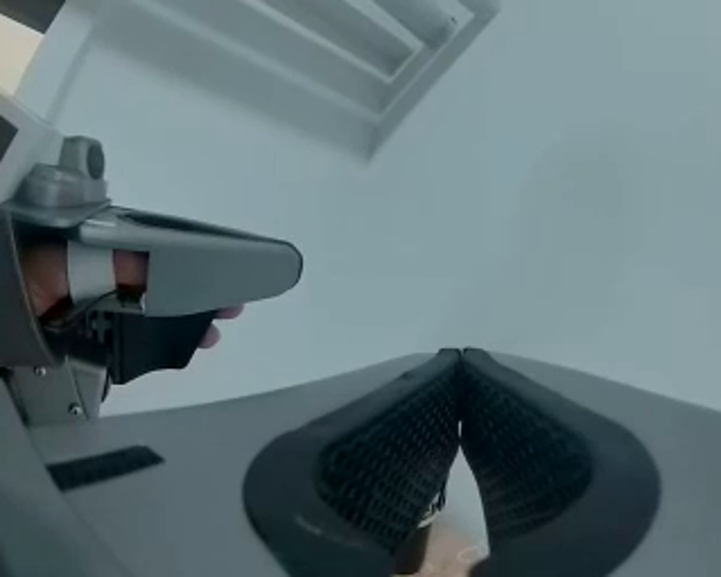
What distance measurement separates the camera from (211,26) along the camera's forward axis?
2.751ft

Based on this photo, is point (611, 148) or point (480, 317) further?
point (480, 317)

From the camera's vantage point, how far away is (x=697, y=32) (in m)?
0.28

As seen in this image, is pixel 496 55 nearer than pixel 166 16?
Yes

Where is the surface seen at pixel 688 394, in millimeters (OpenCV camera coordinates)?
(424, 185, 348)

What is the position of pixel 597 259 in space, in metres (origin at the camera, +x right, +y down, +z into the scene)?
(0.381, -0.028, 0.474)

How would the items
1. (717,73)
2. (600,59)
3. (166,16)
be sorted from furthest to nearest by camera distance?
(166,16) > (600,59) > (717,73)

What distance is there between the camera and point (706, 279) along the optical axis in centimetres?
32.9

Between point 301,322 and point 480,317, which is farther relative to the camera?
point 301,322

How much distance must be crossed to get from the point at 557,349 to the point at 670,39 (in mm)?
611

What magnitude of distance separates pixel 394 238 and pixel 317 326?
1.353 feet

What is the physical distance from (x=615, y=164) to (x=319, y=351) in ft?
3.34

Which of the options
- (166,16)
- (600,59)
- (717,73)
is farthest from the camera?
(166,16)

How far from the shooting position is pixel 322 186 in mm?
1108

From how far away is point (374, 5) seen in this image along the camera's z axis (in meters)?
0.91

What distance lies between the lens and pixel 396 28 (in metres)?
0.96

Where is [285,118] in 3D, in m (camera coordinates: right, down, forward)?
(-0.258, -0.515, 1.009)

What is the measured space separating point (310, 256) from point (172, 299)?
98.1cm

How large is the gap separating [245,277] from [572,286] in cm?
52.9

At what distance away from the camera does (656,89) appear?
367 mm

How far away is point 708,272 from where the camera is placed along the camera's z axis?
32.6 cm

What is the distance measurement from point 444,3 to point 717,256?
109.8cm

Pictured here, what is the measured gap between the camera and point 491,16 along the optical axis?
2.355 feet
